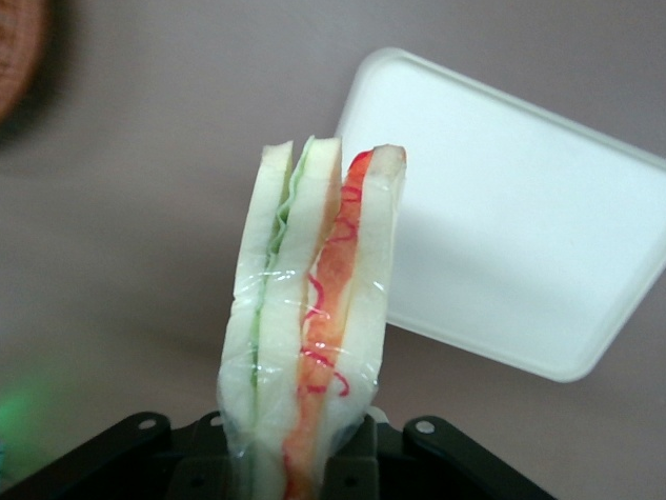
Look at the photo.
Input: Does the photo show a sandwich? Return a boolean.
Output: True
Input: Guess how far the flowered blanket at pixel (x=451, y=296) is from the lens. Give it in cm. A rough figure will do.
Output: I don't see any flowered blanket in this image.
